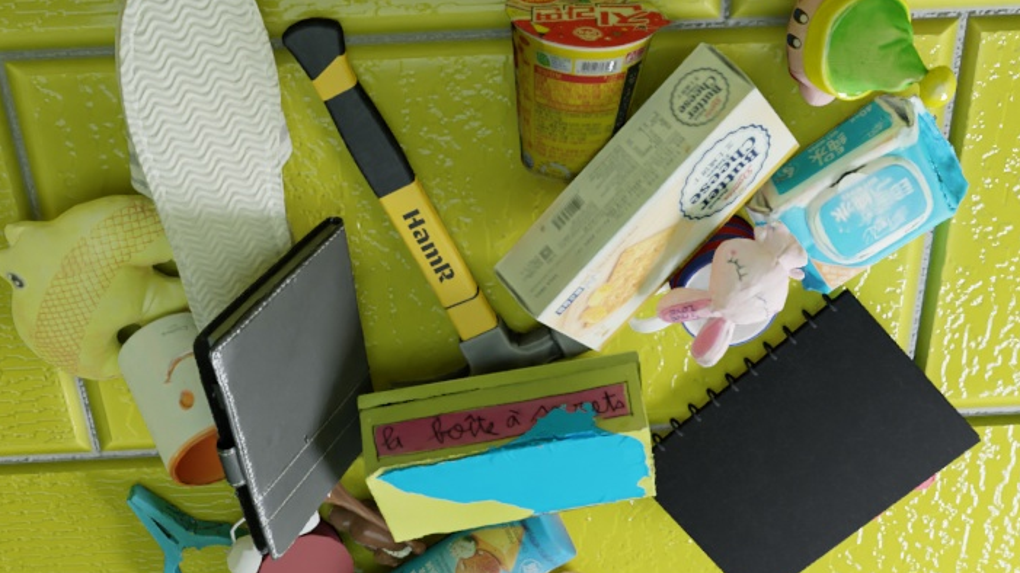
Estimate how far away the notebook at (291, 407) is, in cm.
97.0
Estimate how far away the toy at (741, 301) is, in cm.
92.5
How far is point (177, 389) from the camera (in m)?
0.957
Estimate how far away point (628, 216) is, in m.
0.892
